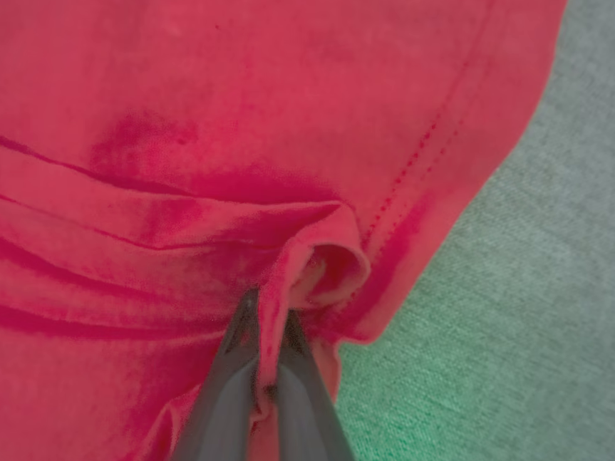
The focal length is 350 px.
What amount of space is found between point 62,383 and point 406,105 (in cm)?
11.4

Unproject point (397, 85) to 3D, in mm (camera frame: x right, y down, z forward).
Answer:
(22, -36, 91)

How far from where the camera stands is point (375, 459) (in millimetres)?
96

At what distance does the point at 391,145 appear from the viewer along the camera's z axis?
3.59 inches

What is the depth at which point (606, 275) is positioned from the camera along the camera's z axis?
0.10 metres

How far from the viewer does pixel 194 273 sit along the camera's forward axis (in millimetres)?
85

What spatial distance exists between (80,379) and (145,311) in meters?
0.03

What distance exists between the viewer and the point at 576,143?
0.10m

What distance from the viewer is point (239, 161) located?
8.7cm

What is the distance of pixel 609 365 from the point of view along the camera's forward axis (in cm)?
10.4

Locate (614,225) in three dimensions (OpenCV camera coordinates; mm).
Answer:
(83, -1, 104)

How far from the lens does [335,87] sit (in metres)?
0.09

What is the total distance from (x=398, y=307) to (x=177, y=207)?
6.3cm

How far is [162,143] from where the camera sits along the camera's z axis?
0.285 feet

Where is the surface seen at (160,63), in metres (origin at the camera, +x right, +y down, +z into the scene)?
(-0.037, -0.043, 0.086)

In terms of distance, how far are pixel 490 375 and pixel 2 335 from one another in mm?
131

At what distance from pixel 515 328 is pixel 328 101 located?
7.7cm

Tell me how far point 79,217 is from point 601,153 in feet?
0.46
